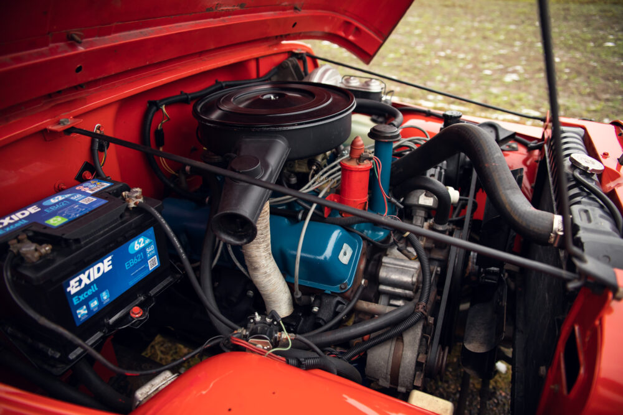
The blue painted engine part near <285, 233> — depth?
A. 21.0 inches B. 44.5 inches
B.
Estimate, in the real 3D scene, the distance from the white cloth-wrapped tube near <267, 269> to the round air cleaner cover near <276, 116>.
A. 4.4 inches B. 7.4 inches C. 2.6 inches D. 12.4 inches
D.
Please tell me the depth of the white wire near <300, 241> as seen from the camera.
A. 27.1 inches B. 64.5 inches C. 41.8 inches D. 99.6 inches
C.
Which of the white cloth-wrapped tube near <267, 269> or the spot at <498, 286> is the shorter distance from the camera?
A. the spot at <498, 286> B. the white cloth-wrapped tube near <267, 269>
B.
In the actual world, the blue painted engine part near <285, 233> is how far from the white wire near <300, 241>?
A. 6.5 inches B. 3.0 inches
B.
